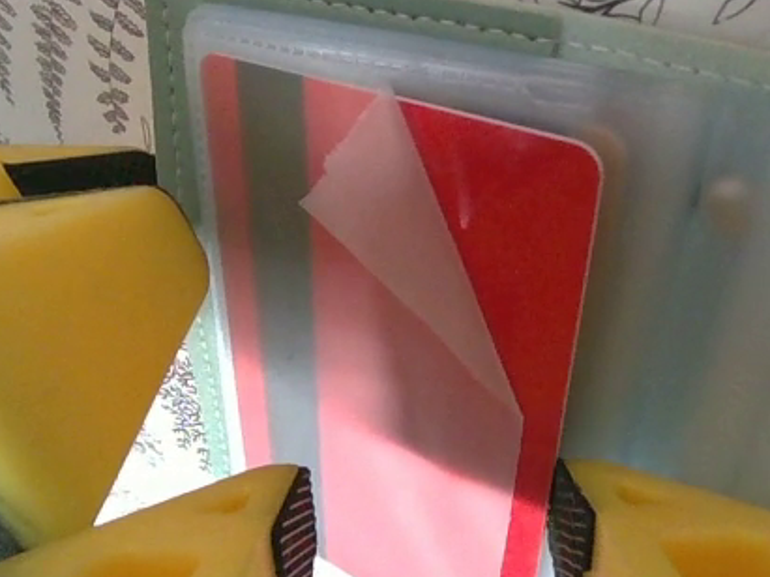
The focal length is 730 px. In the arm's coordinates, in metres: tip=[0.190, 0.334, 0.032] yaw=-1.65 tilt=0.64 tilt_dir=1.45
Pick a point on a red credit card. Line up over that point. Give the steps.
Red credit card: pixel (521, 272)
Going straight down, the gripper lands at: (467, 457)
Error right in the image ≈ 0.007 m
Error up in the image ≈ 0.030 m
Image right, in the arm's axes = (cos(yaw), sin(yaw)) = (cos(-1.65), sin(-1.65)) = (-0.079, -0.997)
Image up, in the arm's axes = (-sin(yaw), cos(yaw)) = (0.997, -0.079)
Move = error right * image right + error up * image up = 0.007 * (-0.079, -0.997) + 0.030 * (0.997, -0.079) = (0.029, -0.009) m
Target = tip + move = (0.190, 0.334) + (0.029, -0.009) = (0.219, 0.325) m
Length of the move = sqrt(0.029^2 + (-0.009)^2) = 0.030 m
Lined up already (within 0.02 m)? 0.030 >= 0.02, so no
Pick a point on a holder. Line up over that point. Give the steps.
Holder: pixel (699, 66)
Going straight down, the gripper lands at: (467, 457)
Error right in the image ≈ 0.021 m
Error up in the image ≈ 0.053 m
Image right, in the arm's axes = (cos(yaw), sin(yaw)) = (cos(-1.65), sin(-1.65)) = (-0.079, -0.997)
Image up, in the arm's axes = (-sin(yaw), cos(yaw)) = (0.997, -0.079)
Move = error right * image right + error up * image up = 0.021 * (-0.079, -0.997) + 0.053 * (0.997, -0.079) = (0.051, -0.025) m
Target = tip + move = (0.190, 0.334) + (0.051, -0.025) = (0.241, 0.309) m
Length of the move = sqrt(0.051^2 + (-0.025)^2) = 0.057 m
Lined up already (within 0.02 m)? 0.057 >= 0.02, so no
